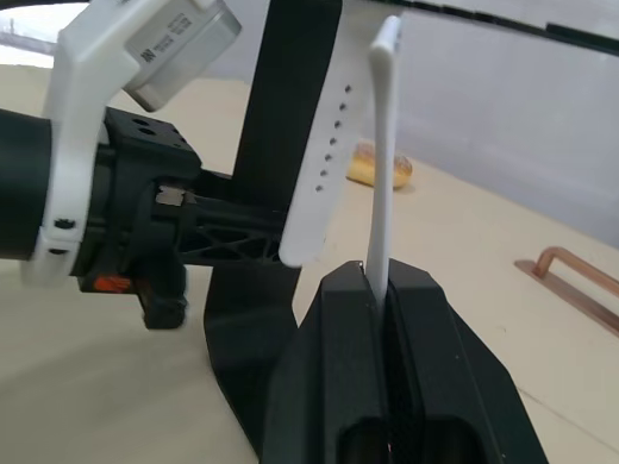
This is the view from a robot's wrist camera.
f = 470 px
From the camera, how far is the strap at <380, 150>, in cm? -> 7.4 cm from the camera.
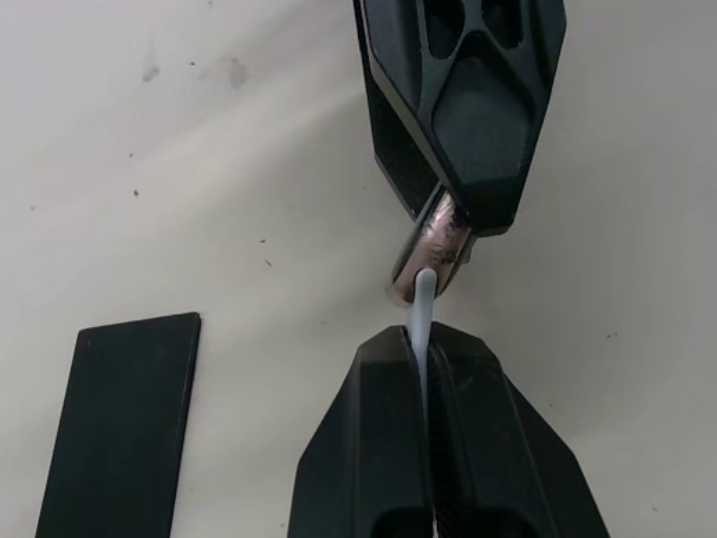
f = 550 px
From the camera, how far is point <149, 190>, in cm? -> 25.1 cm from the camera.
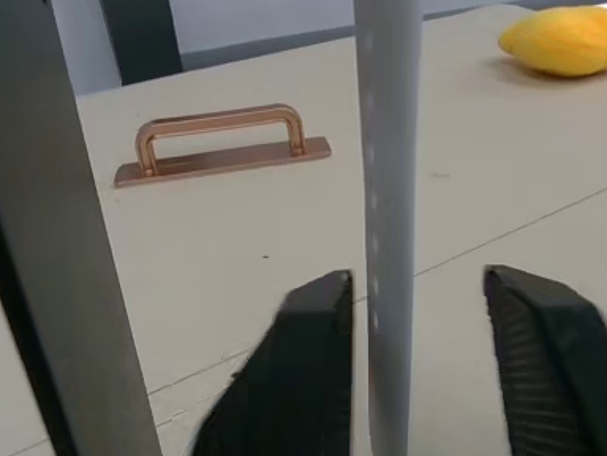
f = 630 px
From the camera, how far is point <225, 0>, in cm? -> 77.6 cm from the camera.
